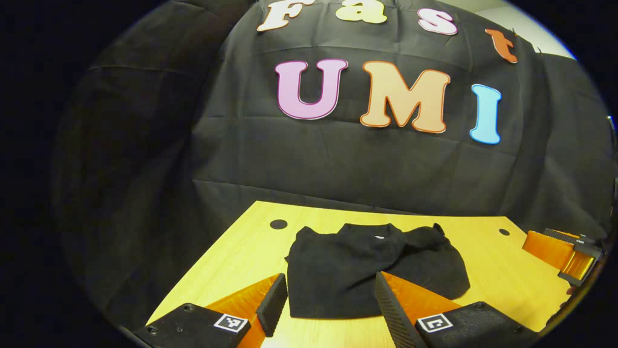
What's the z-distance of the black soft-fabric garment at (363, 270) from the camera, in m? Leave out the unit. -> 0.318
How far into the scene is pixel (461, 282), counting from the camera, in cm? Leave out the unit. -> 22.7
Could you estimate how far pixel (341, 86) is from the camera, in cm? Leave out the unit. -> 65.8
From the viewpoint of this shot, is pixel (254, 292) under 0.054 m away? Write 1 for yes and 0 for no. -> 0
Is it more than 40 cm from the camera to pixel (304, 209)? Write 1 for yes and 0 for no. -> 1
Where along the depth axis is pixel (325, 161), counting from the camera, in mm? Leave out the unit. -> 755
